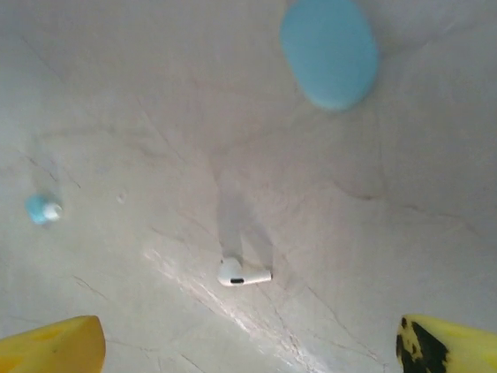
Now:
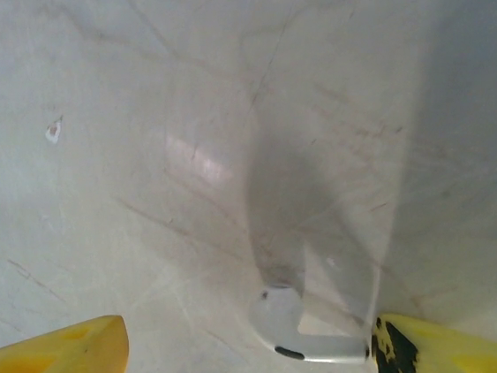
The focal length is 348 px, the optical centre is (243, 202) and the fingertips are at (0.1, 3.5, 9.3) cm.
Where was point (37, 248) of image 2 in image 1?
[96, 265]
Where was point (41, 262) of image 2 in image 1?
[97, 273]
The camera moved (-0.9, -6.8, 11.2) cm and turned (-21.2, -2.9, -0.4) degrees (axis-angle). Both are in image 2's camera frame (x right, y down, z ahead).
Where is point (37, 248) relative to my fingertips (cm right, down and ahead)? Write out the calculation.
Same point in image 1: (96, 265)
Lens distortion: small
With the camera's turn undone = (96, 265) rotated by (21.2, 2.9, 0.4) degrees = (116, 134)
Parallax in y = 134 - 248 = -114 px
Pixels from centre = 134 - 202 = -68 px
Depth = (focal length · move down - pixels from centre · move ahead) / parallax = (348 · (-6.8) - (-68) · 11.2) / (-114) = (-2366.4 - (-761.6)) / (-114) = -1604.8 / (-114) = 14.1 cm
Right of the camera ≈ -8.5 cm
Down from the camera ≈ 1.9 cm
Offset = (right, down, depth) - fingertips = (-8.5, 1.9, 14.1) - (0.1, 3.5, 9.3) = (-8.6, -1.6, 4.8) cm
If I closed now, would that point be between the fingertips? no
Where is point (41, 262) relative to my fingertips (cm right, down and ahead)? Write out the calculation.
Same point in image 1: (97, 273)
Lens distortion: small
With the camera's turn undone = (97, 273) rotated by (21.2, 2.9, 0.4) degrees = (118, 142)
Parallax in y = 142 - 262 = -120 px
Pixels from centre = 142 - 202 = -60 px
Depth = (focal length · move down - pixels from centre · move ahead) / parallax = (348 · (-6.8) - (-60) · 11.2) / (-120) = (-2366.4 - (-672)) / (-120) = -1694.4 / (-120) = 14.1 cm
Right of the camera = (x - centre x) · depth / focal length = (41 - 243) · 14.1 / 348 = -8.2 cm
Down from the camera = (y - centre y) · depth / focal length = (262 - 202) · 14.1 / 348 = 2.4 cm
Offset = (right, down, depth) - fingertips = (-8.2, 2.4, 14.1) - (0.1, 3.5, 9.3) = (-8.3, -1.1, 4.8) cm
If I closed now, would that point be between the fingertips? no
